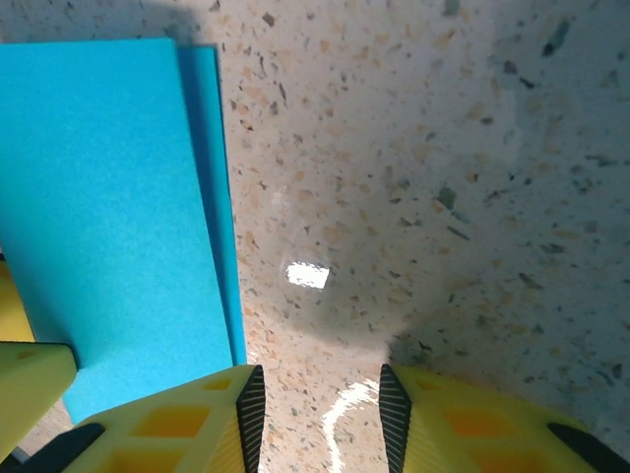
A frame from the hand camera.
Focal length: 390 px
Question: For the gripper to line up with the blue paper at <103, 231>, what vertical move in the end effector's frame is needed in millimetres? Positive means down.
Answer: -24

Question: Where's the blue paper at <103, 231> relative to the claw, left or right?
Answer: left

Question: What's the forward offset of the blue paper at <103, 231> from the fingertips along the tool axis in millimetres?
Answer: 35

